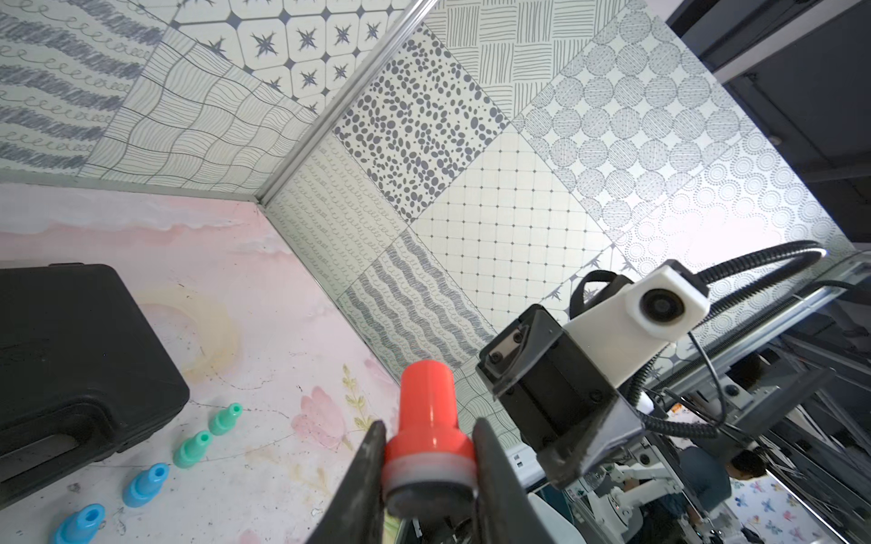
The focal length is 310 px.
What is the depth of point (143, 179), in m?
0.572
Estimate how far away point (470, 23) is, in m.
0.724
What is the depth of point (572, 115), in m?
0.690
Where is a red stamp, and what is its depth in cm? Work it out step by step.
Position in the image: (426, 405)
Edges: (392, 437), (472, 442)
Size in pixels = √((472 − 392)² + (442 − 437)²) = 80 px
Physical size ≈ 2.2 cm
Depth = focal length × physical size ÷ size in pixels = 310 × 2.2 ÷ 80 = 8.5 cm
